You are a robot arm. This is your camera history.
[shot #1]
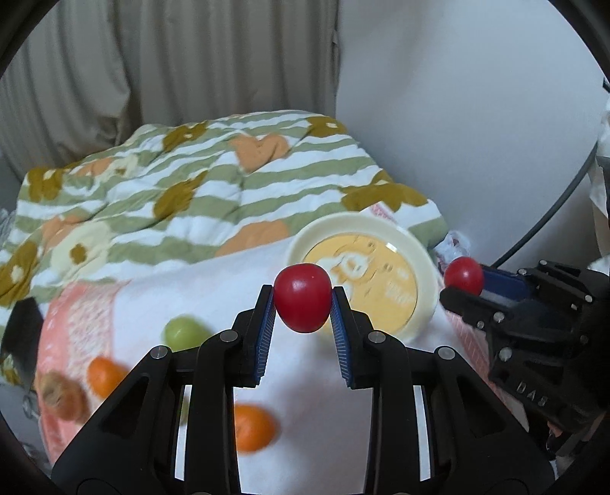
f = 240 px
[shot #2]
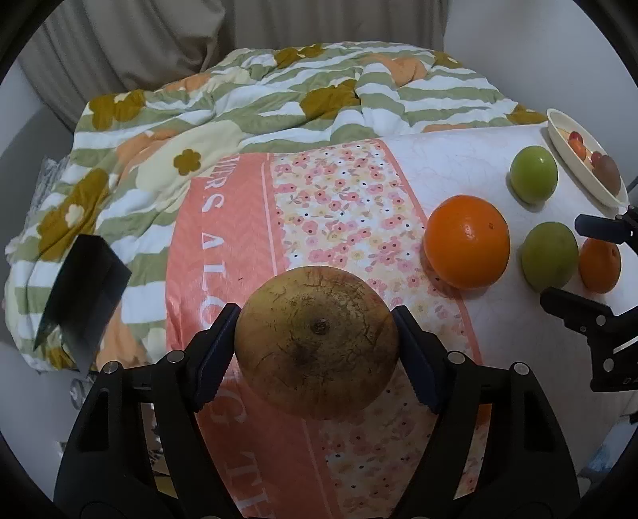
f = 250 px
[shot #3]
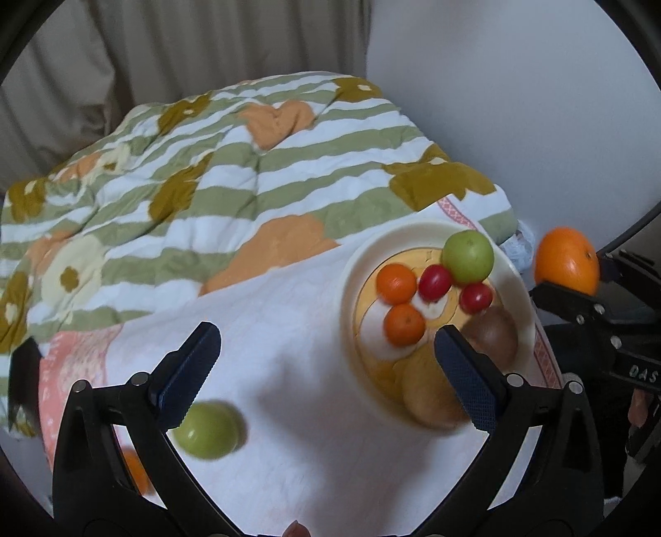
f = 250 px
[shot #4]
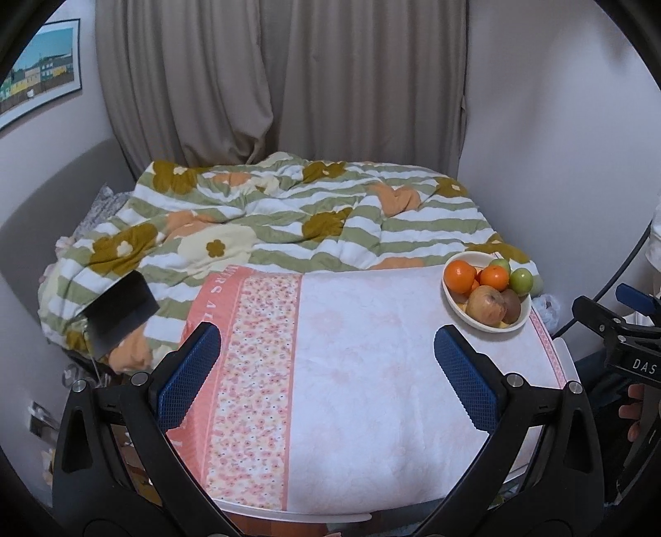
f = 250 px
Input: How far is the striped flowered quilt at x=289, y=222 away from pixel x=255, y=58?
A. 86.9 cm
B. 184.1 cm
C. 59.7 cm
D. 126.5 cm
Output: A
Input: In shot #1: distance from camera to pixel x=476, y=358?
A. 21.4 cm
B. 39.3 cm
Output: A
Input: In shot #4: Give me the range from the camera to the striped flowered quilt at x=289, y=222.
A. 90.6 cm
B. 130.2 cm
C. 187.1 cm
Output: A
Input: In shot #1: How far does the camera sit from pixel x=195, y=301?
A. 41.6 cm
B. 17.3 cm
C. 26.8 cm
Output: C
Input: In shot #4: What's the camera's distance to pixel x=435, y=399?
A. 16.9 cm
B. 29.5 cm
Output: B
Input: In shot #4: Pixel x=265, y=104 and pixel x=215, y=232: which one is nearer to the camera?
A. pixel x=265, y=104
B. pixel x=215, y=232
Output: B
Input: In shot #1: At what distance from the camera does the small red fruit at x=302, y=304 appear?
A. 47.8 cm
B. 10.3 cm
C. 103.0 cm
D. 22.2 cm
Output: B
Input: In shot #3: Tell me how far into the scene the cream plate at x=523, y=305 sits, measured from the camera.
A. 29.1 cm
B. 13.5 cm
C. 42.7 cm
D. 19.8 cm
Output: D
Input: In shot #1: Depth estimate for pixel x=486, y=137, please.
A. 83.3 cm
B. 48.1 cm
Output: B
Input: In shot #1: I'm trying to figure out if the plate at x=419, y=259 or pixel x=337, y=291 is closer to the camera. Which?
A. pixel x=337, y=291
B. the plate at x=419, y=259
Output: A
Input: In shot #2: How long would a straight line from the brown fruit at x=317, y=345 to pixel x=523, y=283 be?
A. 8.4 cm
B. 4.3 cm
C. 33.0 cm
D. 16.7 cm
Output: D
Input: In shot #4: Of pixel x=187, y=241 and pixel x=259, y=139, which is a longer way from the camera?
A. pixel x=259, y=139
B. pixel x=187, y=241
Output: A
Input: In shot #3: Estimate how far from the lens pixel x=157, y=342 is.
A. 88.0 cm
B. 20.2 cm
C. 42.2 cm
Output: B
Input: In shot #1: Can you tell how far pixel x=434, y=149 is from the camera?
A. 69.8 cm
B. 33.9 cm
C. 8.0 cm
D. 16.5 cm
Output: A
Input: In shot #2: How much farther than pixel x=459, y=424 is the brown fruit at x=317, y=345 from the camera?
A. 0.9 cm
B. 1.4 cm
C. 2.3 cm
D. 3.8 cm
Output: D
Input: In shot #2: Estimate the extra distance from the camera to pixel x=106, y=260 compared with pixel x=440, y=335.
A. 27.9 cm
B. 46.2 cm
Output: A
